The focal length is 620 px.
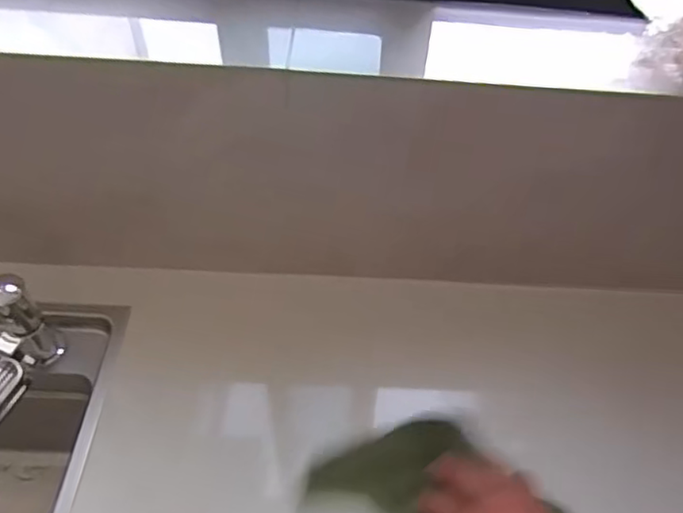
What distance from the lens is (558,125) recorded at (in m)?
0.673

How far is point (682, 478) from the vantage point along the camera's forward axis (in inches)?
29.12

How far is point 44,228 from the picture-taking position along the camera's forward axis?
791 millimetres

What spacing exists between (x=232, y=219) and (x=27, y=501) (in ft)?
1.516

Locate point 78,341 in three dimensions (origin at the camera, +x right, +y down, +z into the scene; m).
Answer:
(-0.300, 0.098, 0.728)

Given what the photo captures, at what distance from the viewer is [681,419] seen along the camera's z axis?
0.759 metres

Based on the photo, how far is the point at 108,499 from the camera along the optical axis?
1.827 ft

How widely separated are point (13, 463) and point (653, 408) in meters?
0.830

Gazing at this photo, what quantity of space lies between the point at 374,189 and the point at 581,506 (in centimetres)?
53.9

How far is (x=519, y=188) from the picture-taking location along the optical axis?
2.275ft

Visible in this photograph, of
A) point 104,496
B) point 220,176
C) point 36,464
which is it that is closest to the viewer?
point 104,496

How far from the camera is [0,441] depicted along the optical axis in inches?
31.79

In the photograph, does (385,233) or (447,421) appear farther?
(385,233)

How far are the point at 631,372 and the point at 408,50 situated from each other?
528 mm

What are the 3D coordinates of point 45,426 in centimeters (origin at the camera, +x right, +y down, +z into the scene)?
(-38.3, 22.1, 82.7)

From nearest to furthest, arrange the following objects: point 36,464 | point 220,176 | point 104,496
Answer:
point 104,496 < point 220,176 < point 36,464

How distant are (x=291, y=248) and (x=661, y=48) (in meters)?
0.422

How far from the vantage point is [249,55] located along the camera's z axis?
2.326 feet

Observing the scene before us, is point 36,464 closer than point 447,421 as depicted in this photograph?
No

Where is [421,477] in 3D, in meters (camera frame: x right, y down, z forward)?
(0.076, 0.209, 0.580)

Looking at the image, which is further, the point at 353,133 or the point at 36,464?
the point at 36,464

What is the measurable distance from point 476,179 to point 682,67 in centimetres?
23.6

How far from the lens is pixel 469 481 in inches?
22.64
